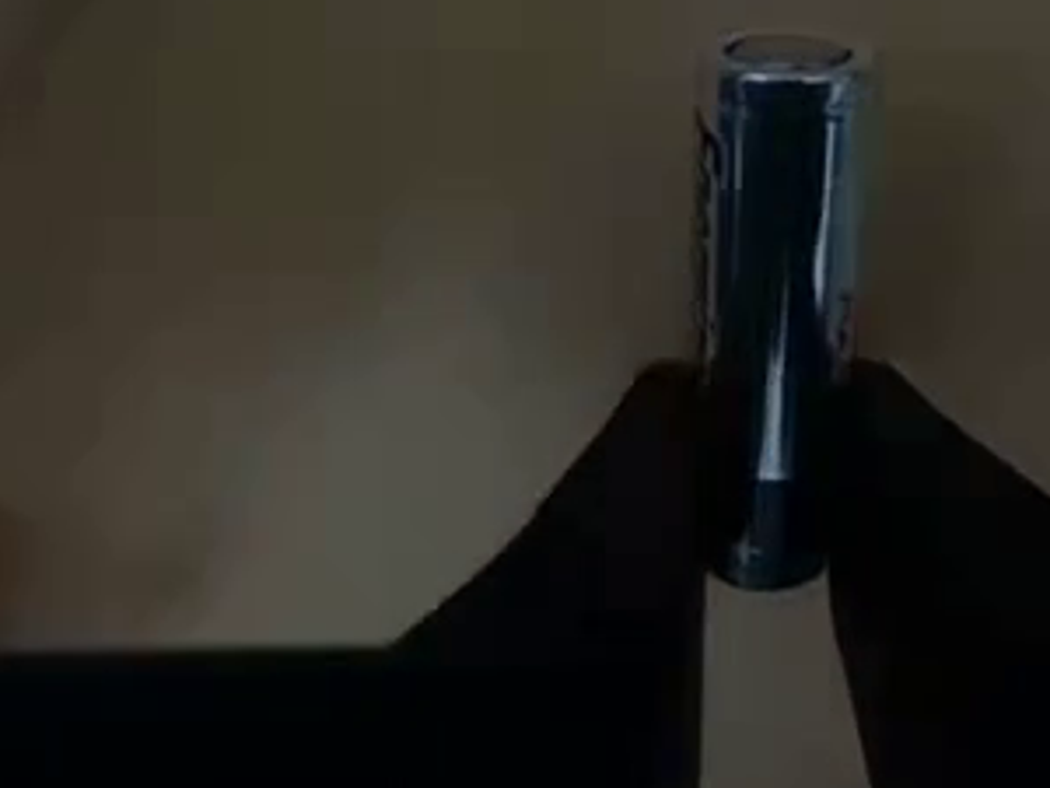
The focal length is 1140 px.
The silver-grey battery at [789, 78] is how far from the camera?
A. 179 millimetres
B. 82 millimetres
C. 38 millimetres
B
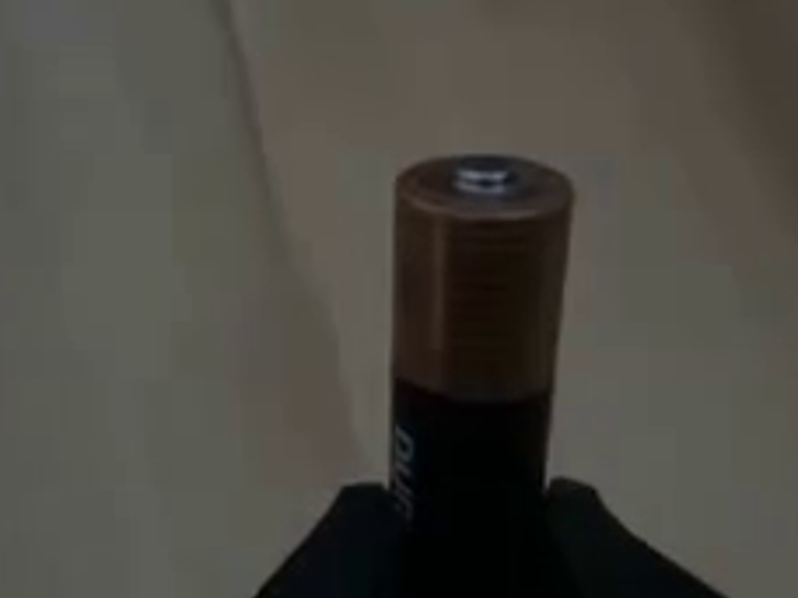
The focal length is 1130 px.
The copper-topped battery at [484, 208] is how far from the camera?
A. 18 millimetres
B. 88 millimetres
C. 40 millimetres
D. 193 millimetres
B
